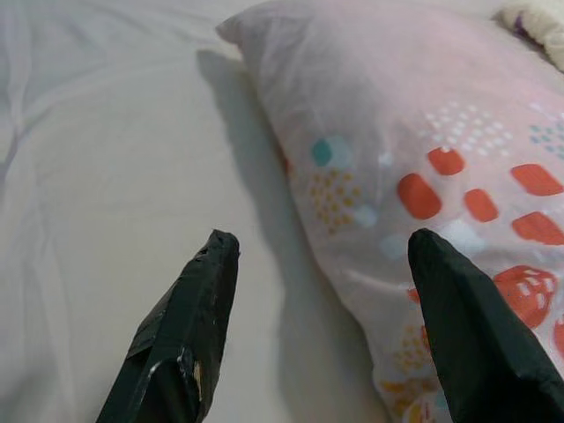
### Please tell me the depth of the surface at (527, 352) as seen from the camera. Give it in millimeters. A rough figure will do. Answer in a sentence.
From where the picture was taken, the surface at (527, 352) is about 62 millimeters away.

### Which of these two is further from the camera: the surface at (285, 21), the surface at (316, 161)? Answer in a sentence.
In this photo, of the surface at (285, 21) and the surface at (316, 161), the more distant one is the surface at (285, 21).

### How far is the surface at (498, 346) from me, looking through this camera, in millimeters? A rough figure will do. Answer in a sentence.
The camera is separated from the surface at (498, 346) by 64 millimeters.

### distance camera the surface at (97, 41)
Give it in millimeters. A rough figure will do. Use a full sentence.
The camera's distance to the surface at (97, 41) comes out to 489 millimeters.

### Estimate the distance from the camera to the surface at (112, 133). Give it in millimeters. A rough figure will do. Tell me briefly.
The depth of the surface at (112, 133) is 398 millimeters.

